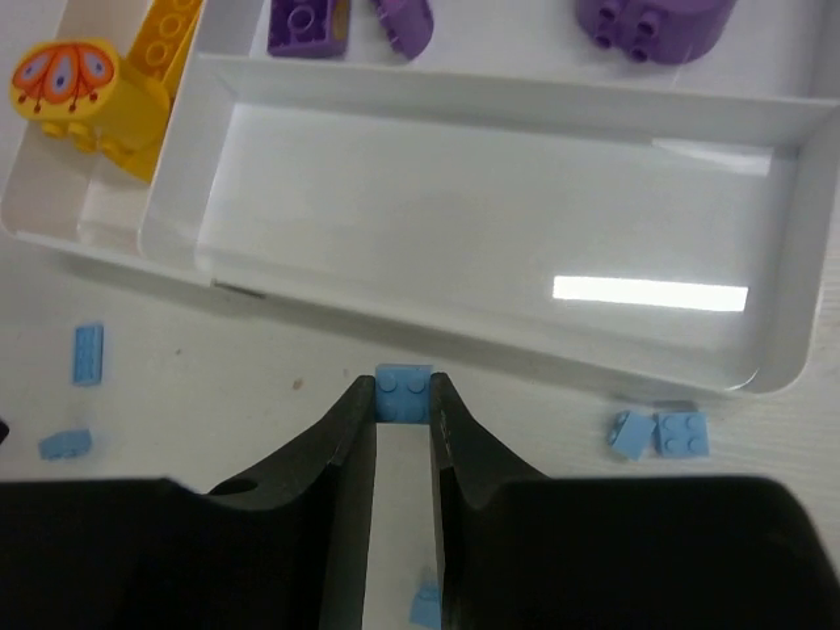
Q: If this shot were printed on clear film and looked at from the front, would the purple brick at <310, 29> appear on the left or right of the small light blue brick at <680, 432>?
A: left
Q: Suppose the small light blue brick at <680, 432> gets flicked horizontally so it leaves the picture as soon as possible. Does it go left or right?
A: right
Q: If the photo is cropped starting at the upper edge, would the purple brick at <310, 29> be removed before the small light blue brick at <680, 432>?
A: yes
